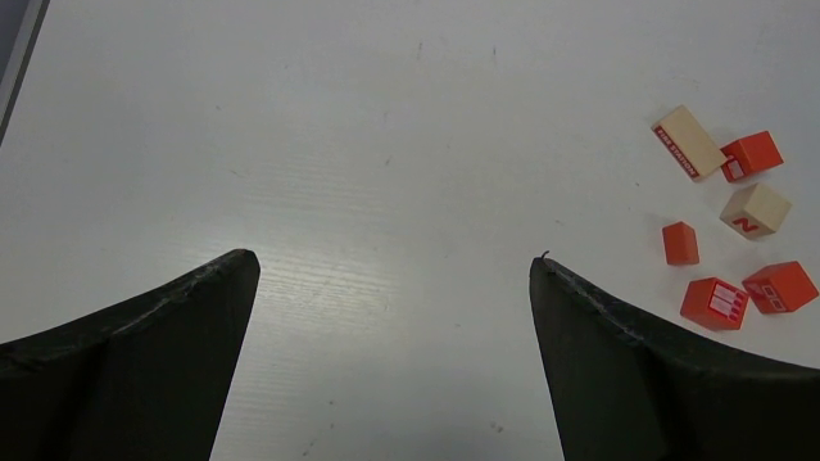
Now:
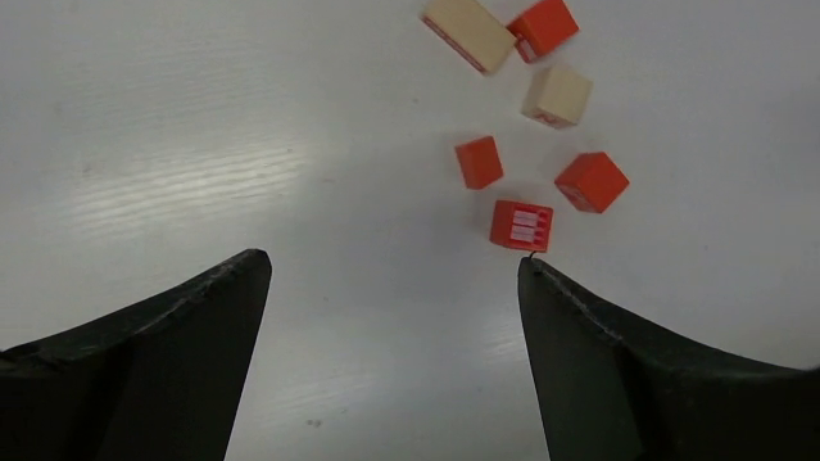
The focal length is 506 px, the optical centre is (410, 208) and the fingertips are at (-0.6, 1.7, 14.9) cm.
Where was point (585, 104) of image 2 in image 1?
[783, 219]
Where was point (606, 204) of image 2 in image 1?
[797, 306]
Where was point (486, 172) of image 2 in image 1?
[686, 255]
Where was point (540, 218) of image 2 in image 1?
[737, 298]
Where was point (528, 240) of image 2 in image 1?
[724, 313]
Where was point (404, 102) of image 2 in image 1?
[628, 183]
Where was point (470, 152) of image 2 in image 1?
[675, 233]
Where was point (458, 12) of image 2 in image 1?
[685, 128]
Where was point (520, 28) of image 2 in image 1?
[733, 151]
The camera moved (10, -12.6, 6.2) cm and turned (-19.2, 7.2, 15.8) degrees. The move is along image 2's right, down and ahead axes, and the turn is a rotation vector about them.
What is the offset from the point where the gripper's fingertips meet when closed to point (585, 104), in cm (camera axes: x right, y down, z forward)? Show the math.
In image 1: (783, 219)
Lens distortion: small
With the camera's turn undone = (783, 219) rotated by (19.2, -7.2, -15.8) degrees = (684, -44)
Shift in y = -44 - 104 = -148 px
Pixels from centre = -44 - 208 = -252 px
Depth = (focal length * move down - pixels from centre * move ahead) / shift = (506 * (-12.6) - (-252) * 6.2) / (-148) = (-6375.6 - (-1562.4)) / (-148) = -4813.2 / (-148) = 32.5 cm
Right of the camera ≈ 11.4 cm
Down from the camera ≈ -6.8 cm
From the fingertips = (right, down, depth) - fingertips = (11.4, -6.8, 32.5) - (-0.6, 1.7, 14.9) = (12.0, -8.5, 17.6) cm
If I closed now, would that point be between the fingertips? no
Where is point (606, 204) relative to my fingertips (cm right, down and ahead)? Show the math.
In image 1: (797, 306)
Lens distortion: small
With the camera's turn undone = (797, 306) rotated by (19.2, -7.2, -15.8) degrees = (701, 41)
Shift in y = 41 - 204 = -163 px
Pixels from centre = 41 - 208 = -167 px
Depth = (focal length * move down - pixels from centre * move ahead) / shift = (506 * (-12.6) - (-167) * 6.2) / (-163) = (-6375.6 - (-1035.4)) / (-163) = -5340.2 / (-163) = 32.8 cm
Right of the camera = (x - centre x) * depth / focal length = (606 - 410) * 32.8 / 506 = 12.7 cm
Down from the camera = (y - centre y) * depth / focal length = (204 - 208) * 32.8 / 506 = -0.3 cm
From the fingertips = (right, down, depth) - fingertips = (12.7, -0.3, 32.8) - (-0.6, 1.7, 14.9) = (13.3, -2.0, 17.9) cm
If I closed now, would that point be between the fingertips? no
